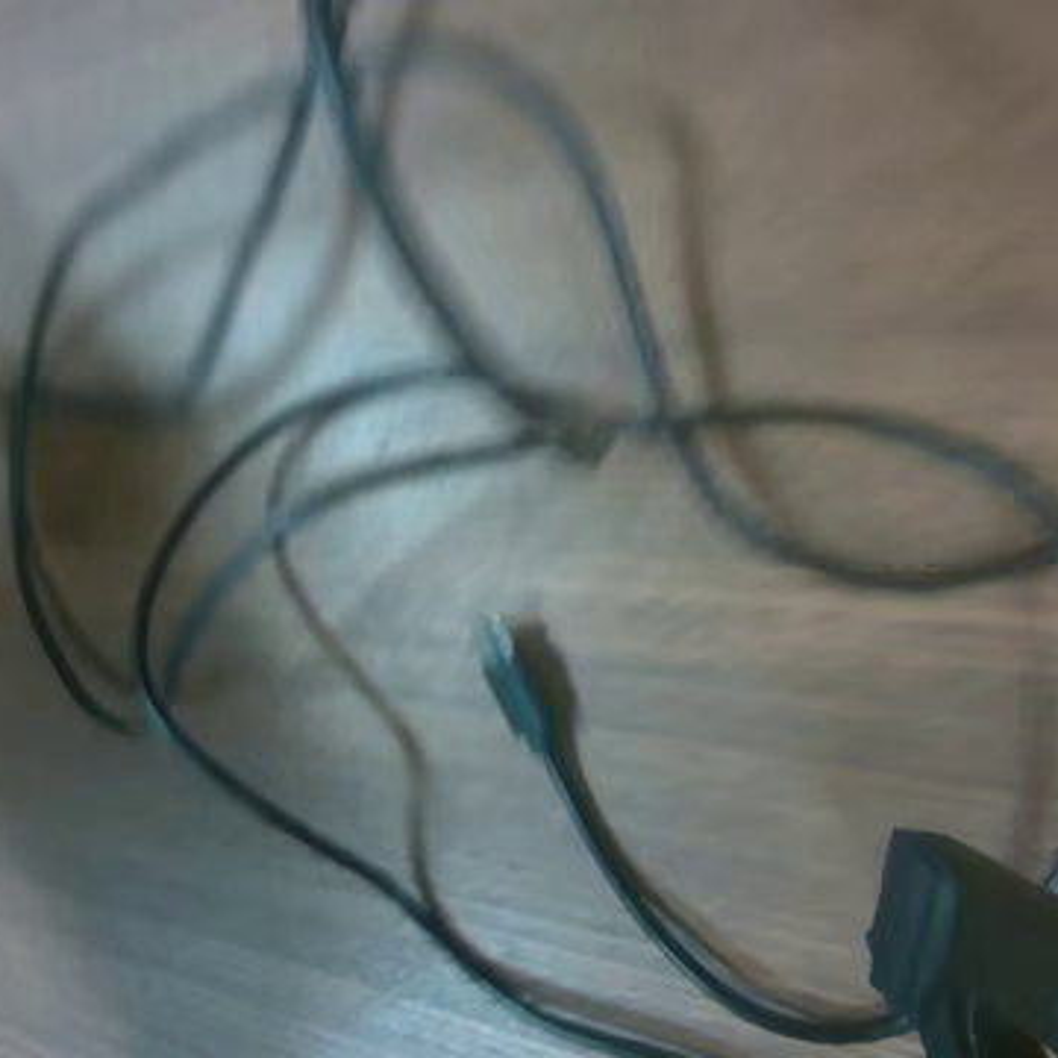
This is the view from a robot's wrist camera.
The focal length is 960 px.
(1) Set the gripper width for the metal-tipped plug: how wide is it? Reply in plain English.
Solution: Looks like 0.6 in.
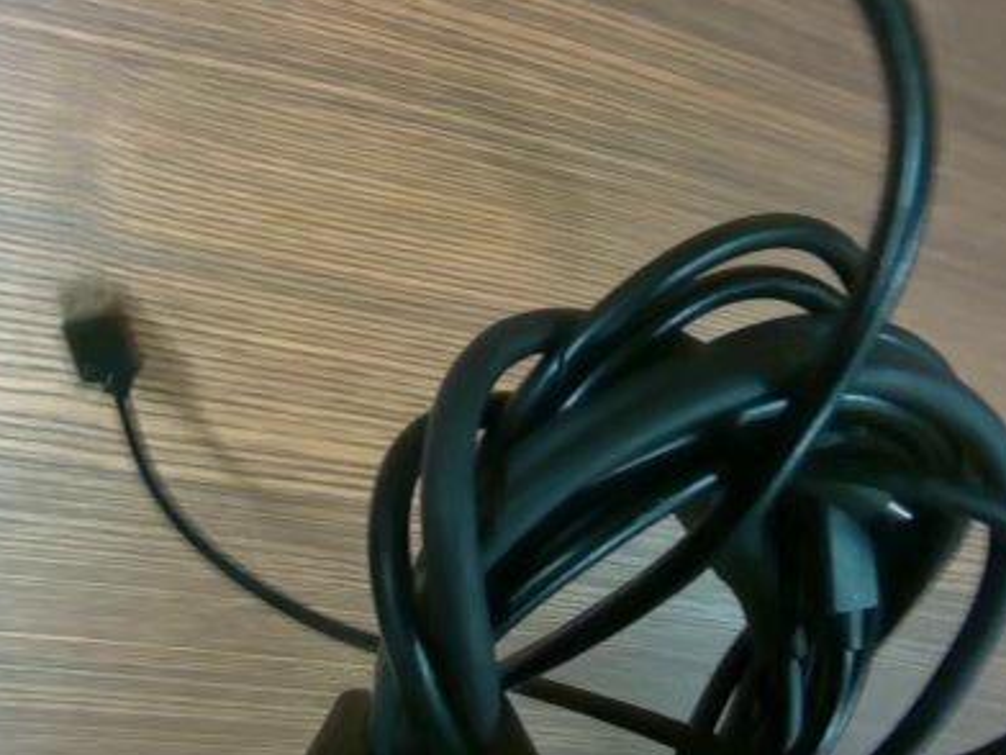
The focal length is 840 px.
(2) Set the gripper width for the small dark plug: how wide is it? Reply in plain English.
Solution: Looks like 0.6 in.
